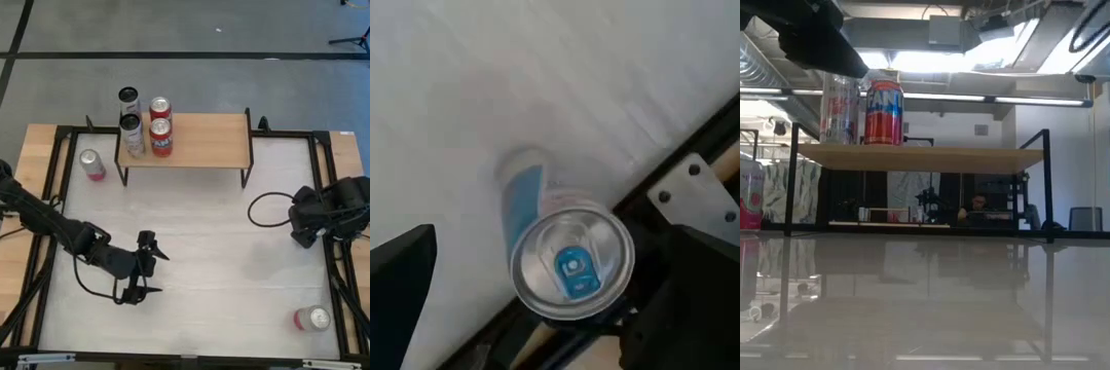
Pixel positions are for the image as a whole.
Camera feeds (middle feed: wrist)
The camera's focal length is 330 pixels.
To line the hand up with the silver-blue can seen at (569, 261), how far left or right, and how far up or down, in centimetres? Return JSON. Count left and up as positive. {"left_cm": -1.3, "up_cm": -4.4}
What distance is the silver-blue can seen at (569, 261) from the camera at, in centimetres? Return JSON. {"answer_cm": 17.5}
